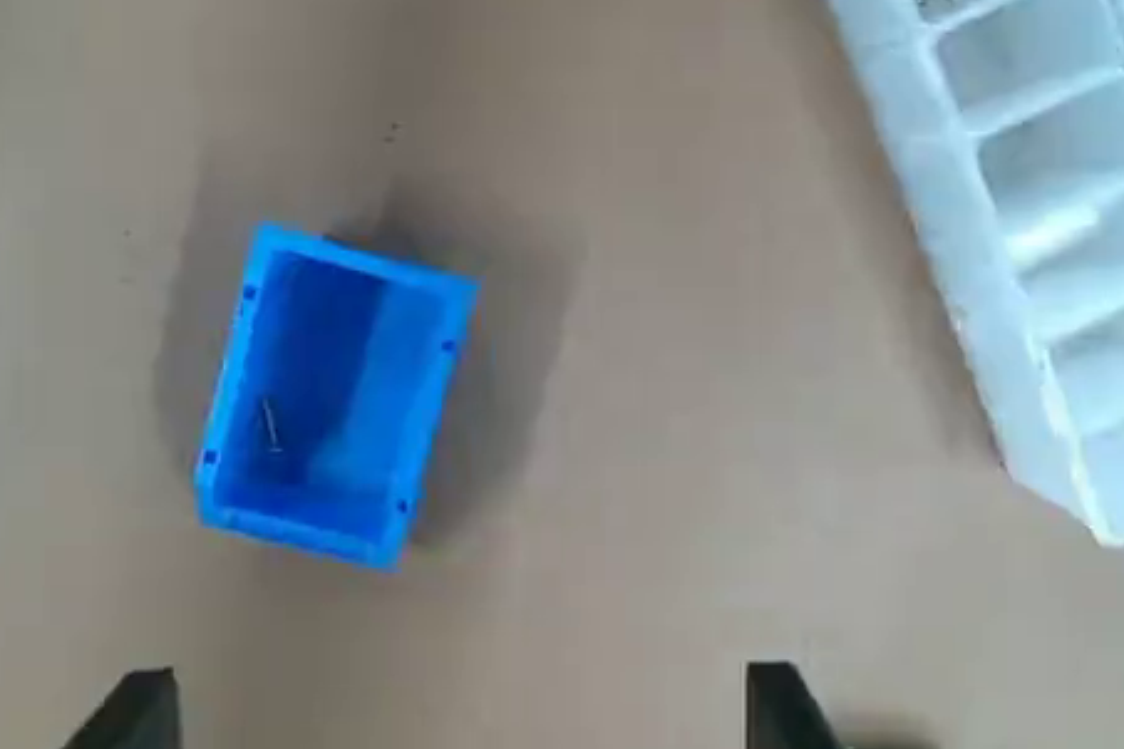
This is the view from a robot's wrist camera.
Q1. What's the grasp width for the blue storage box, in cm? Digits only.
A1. 11.4

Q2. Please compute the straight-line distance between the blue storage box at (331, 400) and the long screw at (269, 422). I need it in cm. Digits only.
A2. 3.8

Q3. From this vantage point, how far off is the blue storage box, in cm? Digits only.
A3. 57.0

